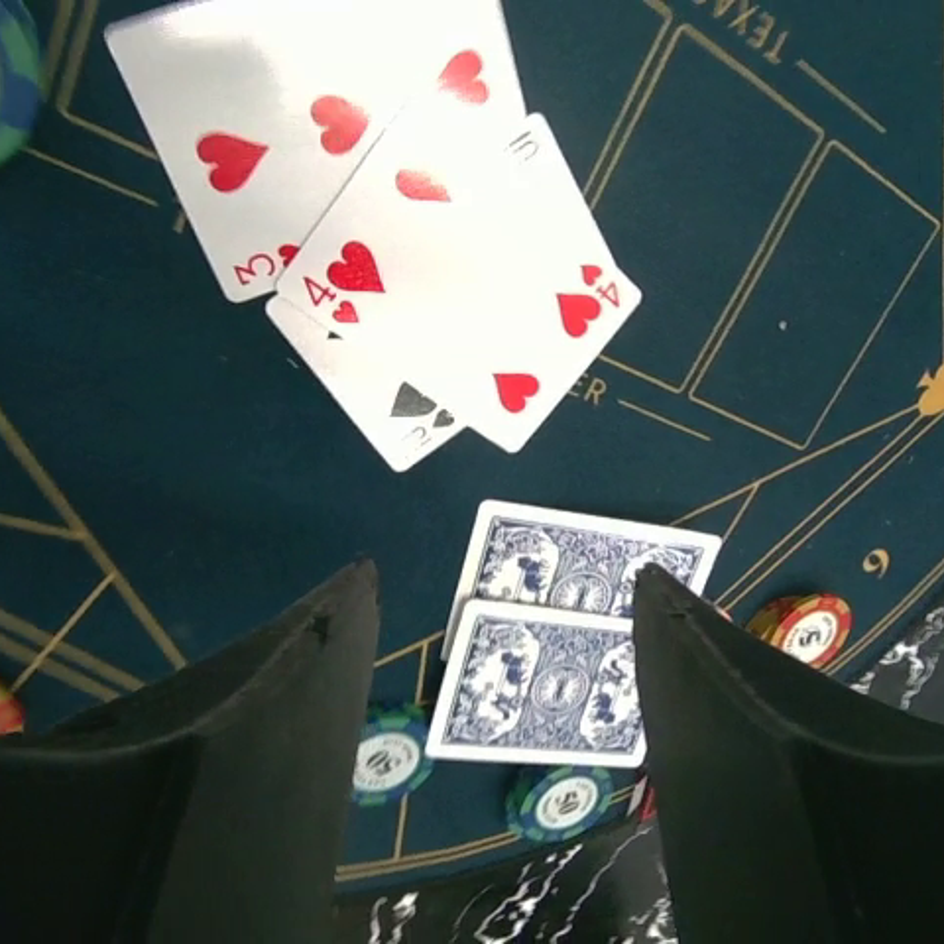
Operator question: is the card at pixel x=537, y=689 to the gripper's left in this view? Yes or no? No.
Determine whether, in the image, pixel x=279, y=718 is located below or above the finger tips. Below.
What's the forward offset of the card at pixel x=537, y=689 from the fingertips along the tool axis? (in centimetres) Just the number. 4.1
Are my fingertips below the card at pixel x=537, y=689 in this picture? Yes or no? No.
